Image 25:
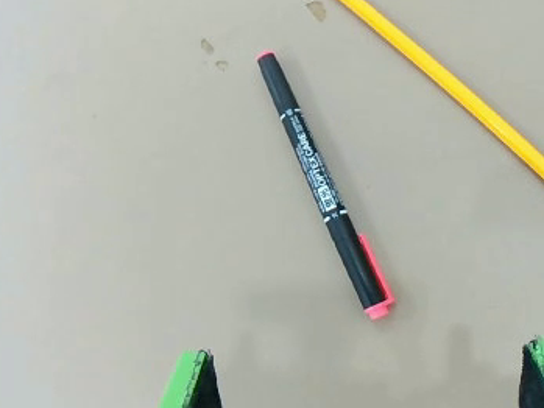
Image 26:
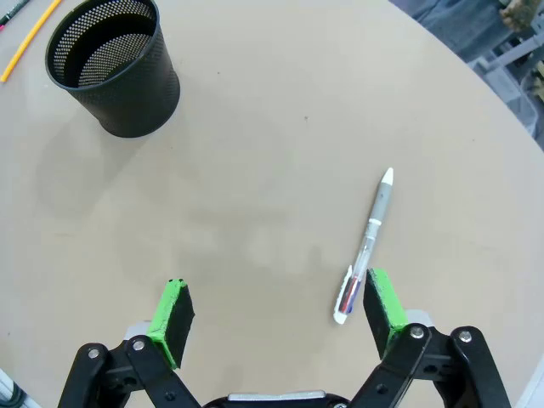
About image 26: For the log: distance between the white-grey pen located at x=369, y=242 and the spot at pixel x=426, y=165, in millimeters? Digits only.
101
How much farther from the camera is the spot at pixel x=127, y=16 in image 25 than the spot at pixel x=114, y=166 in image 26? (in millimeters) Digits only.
62
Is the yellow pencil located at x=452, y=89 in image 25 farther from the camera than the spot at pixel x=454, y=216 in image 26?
no
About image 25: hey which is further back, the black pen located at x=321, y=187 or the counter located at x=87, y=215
counter
